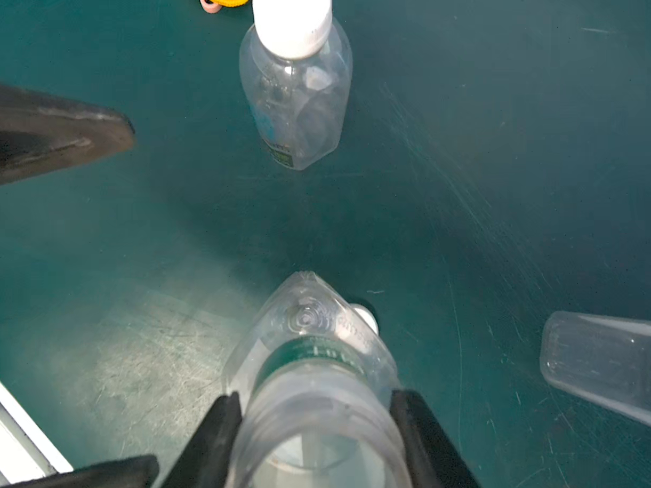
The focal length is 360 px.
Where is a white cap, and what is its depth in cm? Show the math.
Position in the image: (291, 2)
Endpoints: (253, 10), (331, 10)
Apparent size = 331 - 253 = 78 px
Physical size ≈ 3.9 cm
Depth = focal length · physical size / apparent size = 360 · 3.9 / 78 = 18.0 cm
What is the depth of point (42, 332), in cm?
30.5
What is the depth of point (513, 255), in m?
0.32
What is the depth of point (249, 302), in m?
0.31
